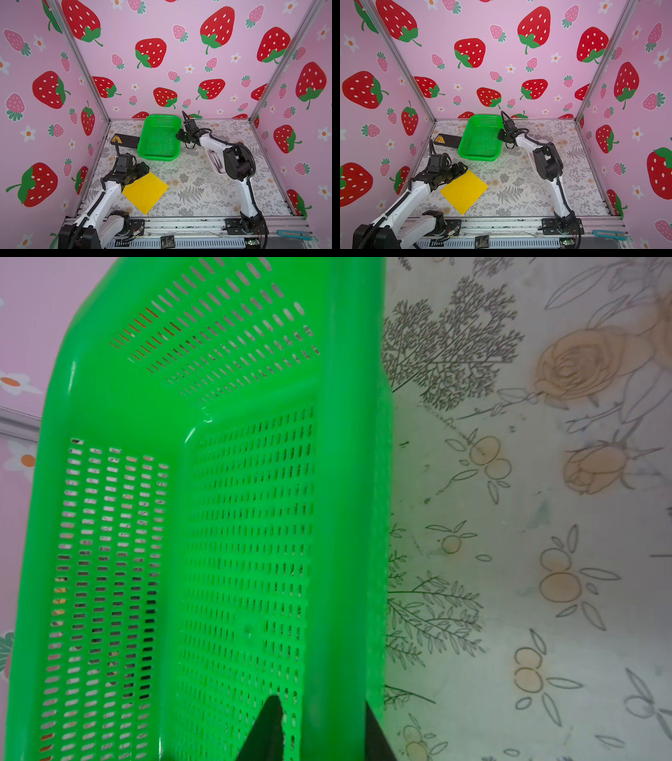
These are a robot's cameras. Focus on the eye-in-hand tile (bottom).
<question>How far is the green perforated plastic basket near (29,600) beyond where the jaws currently end, along the gripper axis?</question>
<answer>~0.088 metres</answer>
<question>What's the horizontal offset of the green perforated plastic basket near (29,600) from the tool tip in this view?</question>
<answer>0.164 metres left</answer>
